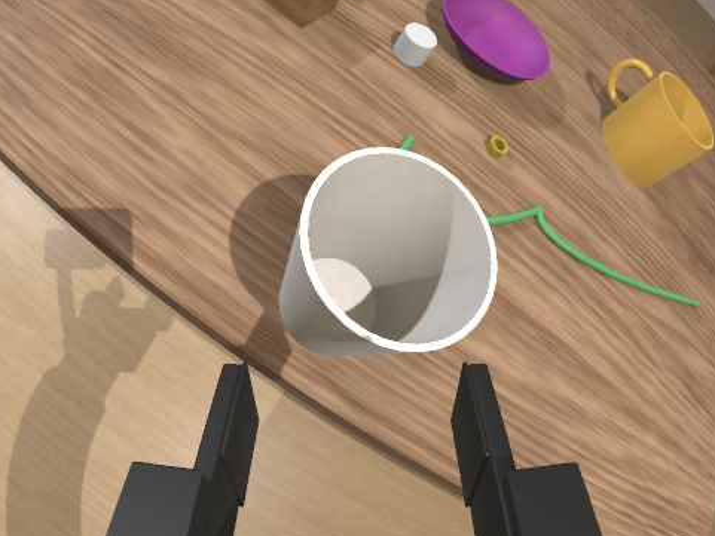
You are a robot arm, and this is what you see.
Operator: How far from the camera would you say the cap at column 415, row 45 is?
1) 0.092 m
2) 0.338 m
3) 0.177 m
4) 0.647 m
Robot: 2)
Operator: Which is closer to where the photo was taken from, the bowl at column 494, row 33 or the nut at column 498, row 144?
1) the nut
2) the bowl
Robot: 1)
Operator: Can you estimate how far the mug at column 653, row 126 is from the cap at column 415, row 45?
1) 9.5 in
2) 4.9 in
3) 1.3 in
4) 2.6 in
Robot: 1)
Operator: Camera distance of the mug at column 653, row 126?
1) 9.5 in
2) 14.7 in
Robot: 2)
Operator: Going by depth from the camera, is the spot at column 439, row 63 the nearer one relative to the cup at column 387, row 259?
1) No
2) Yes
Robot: 1)
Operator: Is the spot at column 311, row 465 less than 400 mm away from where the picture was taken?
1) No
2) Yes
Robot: 1)
